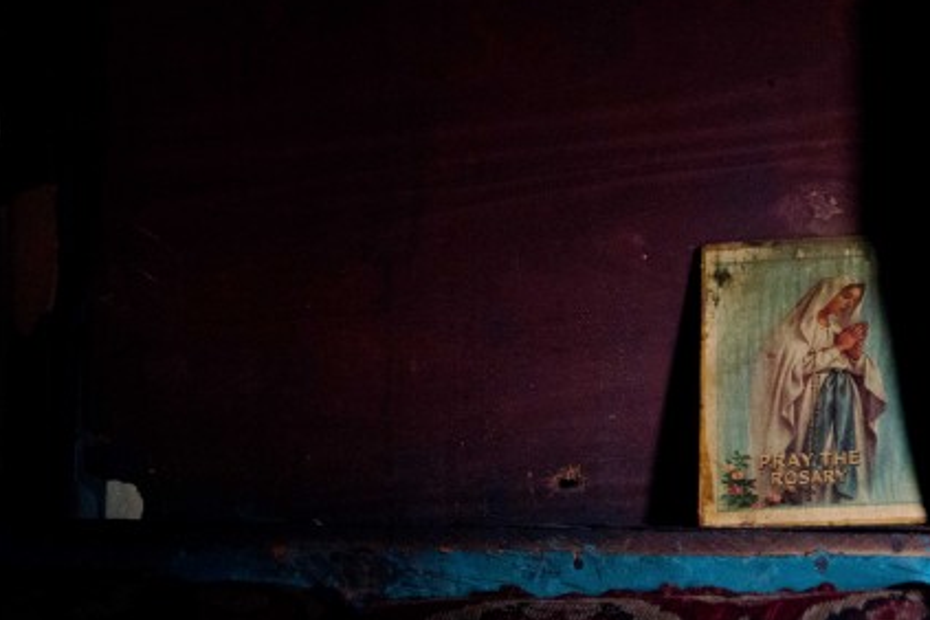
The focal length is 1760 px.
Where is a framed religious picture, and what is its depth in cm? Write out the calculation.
Location: (799, 390)
Endpoints: (775, 242), (821, 524)
Apparent size = √((821 − 775)² + (524 − 242)²) = 286 px
Real size ≈ 24.5 cm
Distance = focal length × real size / apparent size = 1760 × 24.5 / 286 = 150.8 cm
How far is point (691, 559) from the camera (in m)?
1.469
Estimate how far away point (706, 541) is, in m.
1.468
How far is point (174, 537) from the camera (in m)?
1.547
